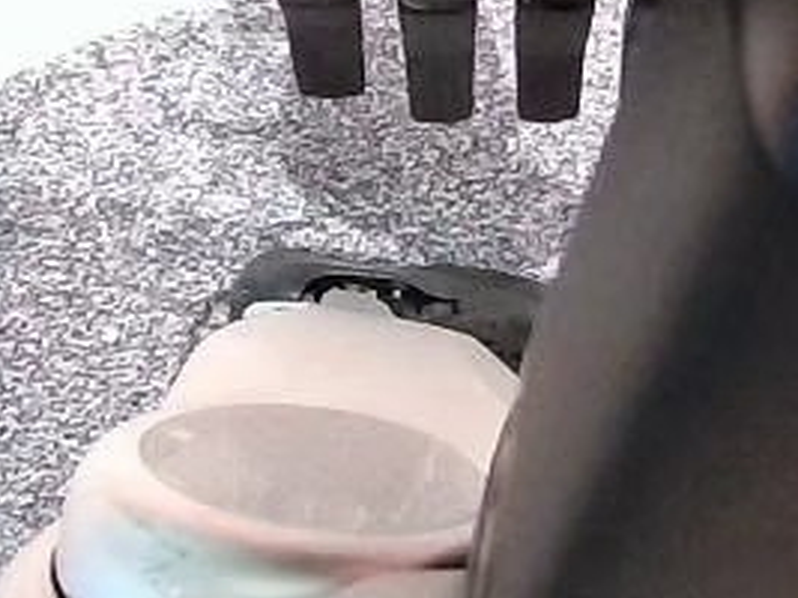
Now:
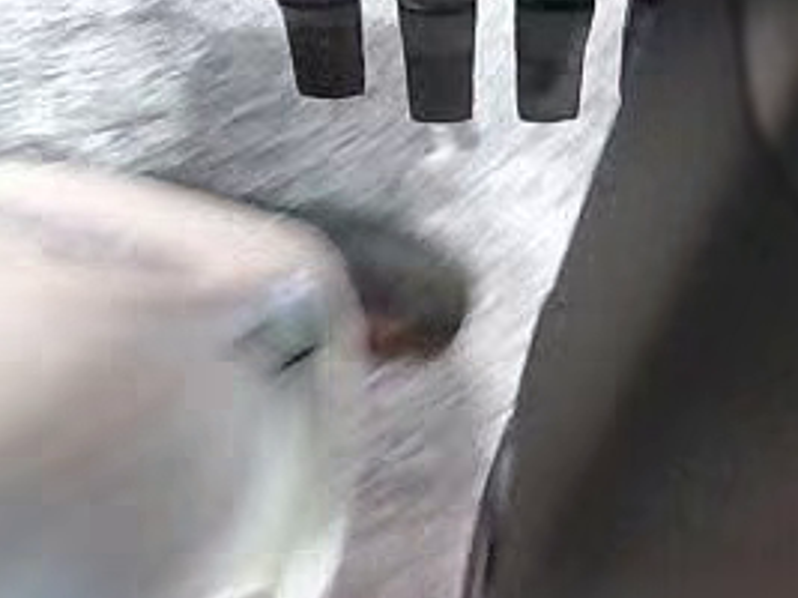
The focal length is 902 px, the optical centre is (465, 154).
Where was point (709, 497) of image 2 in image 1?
on the gripper
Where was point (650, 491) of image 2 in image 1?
on the gripper
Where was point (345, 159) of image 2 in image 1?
[462, 209]
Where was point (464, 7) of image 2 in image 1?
on the gripper
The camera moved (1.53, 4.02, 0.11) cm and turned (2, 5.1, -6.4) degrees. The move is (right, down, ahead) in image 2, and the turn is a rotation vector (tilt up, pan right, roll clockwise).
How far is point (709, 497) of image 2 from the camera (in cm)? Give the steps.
In image 1: it moves with the camera, so can't triangulate
Depth by eye ≈ 7.4 cm
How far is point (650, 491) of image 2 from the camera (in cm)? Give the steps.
In image 1: it moves with the camera, so can't triangulate
Depth by eye ≈ 7.7 cm
